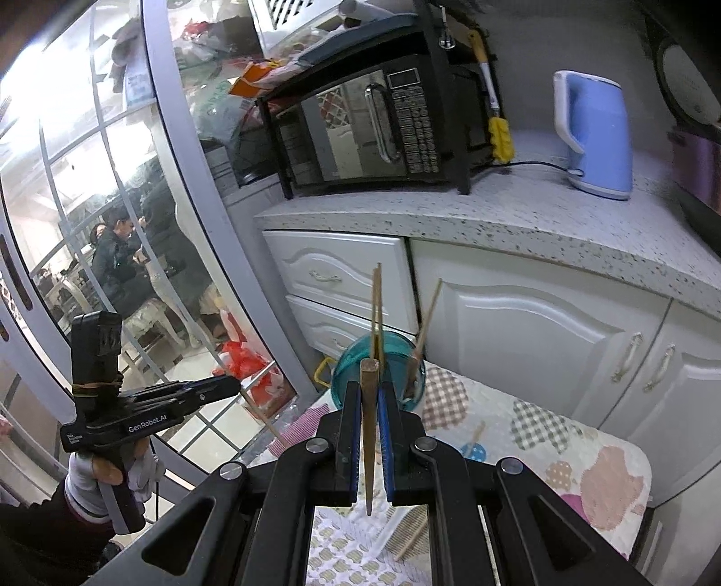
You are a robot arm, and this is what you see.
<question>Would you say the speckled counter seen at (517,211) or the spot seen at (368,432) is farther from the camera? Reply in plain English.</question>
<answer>Depth comparison of the speckled counter seen at (517,211) and the spot seen at (368,432): the farther is the speckled counter.</answer>
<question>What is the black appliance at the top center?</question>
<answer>A microwave</answer>
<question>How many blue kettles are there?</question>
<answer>There is one blue kettle.</answer>
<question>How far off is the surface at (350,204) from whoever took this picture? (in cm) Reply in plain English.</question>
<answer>Relative to the camera, the surface at (350,204) sits at a depth of 51.3 cm.</answer>
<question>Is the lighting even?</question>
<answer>No, the upper left is very bright while the rest is dimmer.</answer>
